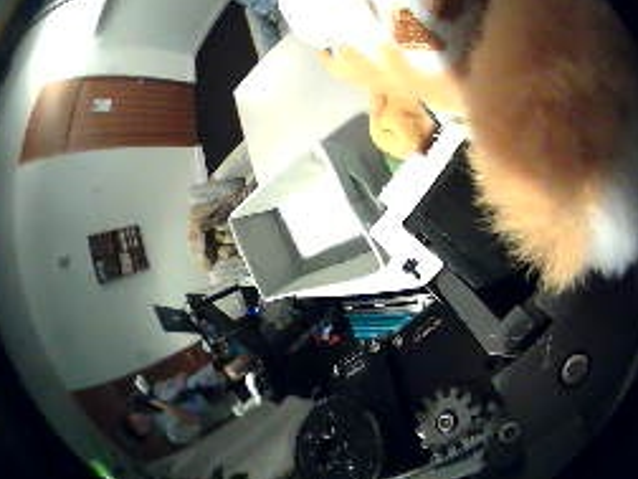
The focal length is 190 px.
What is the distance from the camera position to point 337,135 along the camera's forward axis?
1.333 ft

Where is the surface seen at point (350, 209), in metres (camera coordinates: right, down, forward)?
(0.045, -0.042, 0.267)

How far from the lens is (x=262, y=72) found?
481mm

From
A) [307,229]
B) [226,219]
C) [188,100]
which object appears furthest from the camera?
[188,100]

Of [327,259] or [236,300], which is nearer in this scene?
[327,259]

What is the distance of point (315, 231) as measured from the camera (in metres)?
0.51

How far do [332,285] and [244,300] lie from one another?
2.79m

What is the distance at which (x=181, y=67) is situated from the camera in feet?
6.89

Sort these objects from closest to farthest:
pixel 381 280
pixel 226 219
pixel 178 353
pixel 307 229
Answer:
pixel 381 280 < pixel 307 229 < pixel 226 219 < pixel 178 353

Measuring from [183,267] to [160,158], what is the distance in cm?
152.2

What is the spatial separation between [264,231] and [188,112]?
328.5 cm

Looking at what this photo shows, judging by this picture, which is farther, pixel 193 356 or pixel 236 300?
pixel 236 300

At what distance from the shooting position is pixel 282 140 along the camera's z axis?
50.6 cm

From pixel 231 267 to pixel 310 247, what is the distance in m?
0.82

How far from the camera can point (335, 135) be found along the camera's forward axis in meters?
0.41

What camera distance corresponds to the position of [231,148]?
1.97m

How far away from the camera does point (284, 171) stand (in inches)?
13.34

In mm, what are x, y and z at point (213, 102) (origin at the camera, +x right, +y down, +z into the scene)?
(-1503, -1839, 2028)

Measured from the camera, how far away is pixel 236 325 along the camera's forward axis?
3.405ft

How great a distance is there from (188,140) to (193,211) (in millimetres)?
2223

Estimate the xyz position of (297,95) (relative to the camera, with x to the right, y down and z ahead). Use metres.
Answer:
(-0.064, -0.395, 0.434)

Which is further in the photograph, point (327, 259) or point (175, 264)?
point (175, 264)

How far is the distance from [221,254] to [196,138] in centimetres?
253.2
